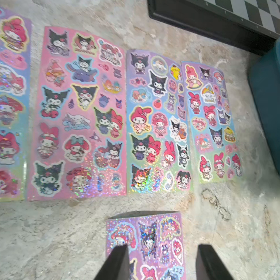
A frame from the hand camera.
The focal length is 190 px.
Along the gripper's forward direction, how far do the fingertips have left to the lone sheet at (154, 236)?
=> 8.1 cm
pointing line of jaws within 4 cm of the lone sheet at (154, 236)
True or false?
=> false
